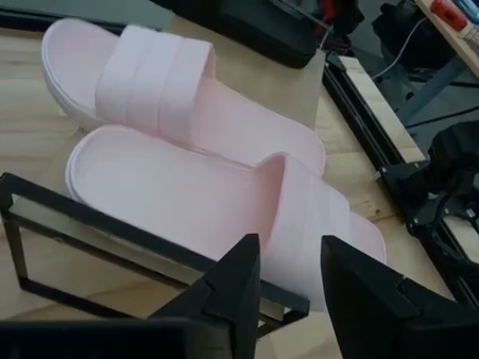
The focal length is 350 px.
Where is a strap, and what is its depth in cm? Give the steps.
Position in the image: (158, 64)
Endpoints: (105, 66), (196, 93)
Span in pixels = sqrt((196 - 105)^2 + (93 - 66)^2) = 95 px
True span ≈ 6.7 cm
Distance from the camera = focal length * true span / span in pixels = 350 * 6.7 / 95 = 24.7 cm
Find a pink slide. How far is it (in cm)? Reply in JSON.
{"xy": [135, 81], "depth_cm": 24.3}
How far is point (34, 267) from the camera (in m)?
0.33
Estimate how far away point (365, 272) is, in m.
0.08
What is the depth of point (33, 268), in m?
0.33
